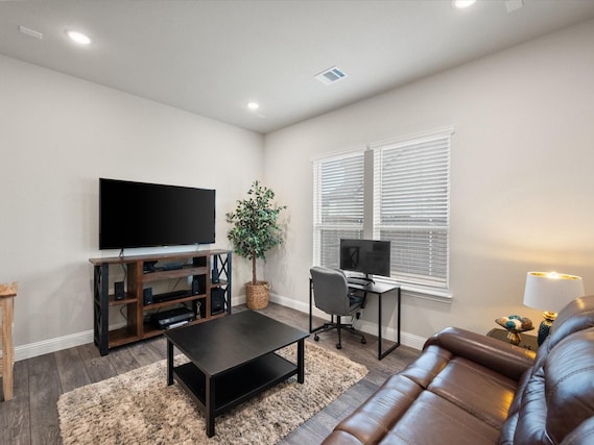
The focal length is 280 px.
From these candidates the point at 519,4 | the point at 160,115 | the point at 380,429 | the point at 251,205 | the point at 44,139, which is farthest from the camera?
the point at 251,205

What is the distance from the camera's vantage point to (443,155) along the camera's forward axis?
2834 millimetres

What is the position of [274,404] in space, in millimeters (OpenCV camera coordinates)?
(-168, 1347, 2040)

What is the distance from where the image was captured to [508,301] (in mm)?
2417

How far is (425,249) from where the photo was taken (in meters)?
2.97

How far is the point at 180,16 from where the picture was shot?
2.09 m

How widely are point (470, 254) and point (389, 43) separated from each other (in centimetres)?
207

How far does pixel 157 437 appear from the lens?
5.71ft

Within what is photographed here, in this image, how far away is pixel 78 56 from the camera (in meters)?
2.63

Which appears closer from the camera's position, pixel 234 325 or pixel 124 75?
pixel 234 325

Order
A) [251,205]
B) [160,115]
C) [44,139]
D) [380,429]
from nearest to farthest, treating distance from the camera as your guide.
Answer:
[380,429] → [44,139] → [160,115] → [251,205]

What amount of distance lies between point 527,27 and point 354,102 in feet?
5.77

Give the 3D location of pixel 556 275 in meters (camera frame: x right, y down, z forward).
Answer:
(1.94, 0.40, 2.03)

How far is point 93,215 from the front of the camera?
3.13 m

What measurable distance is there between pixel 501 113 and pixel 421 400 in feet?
8.15

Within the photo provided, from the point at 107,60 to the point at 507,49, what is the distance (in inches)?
146

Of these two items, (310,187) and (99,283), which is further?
(310,187)

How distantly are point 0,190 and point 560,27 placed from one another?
5.04m

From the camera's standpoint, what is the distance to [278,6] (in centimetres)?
198

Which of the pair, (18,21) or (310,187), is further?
(310,187)

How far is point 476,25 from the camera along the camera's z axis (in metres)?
2.14

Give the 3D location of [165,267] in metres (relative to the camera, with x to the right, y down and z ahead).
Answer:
(-1.61, 0.55, 3.40)

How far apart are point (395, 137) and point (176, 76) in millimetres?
2482
